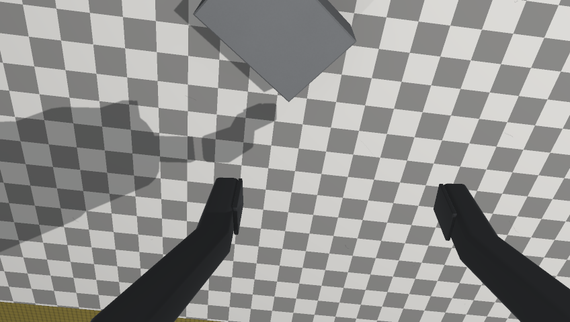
**Please give distance of the block @ [280, 37] from the spot at pixel [227, 301].**
~249 millimeters

**Ranking the block @ [280, 37] and the spot at pixel [18, 204] by distance from the camera, which comes out farther?**
the spot at pixel [18, 204]

**Does the spot at pixel [227, 301] lie beyond 960 millimeters of the camera? Write 1 for yes and 0 for no.**
0

**Compared with the spot at pixel [113, 6], is the spot at pixel [249, 291] closer to the camera? Write 1 for yes and 0 for no.**
0

**The spot at pixel [18, 204] to the spot at pixel [331, 20], how far?**
~268 millimeters

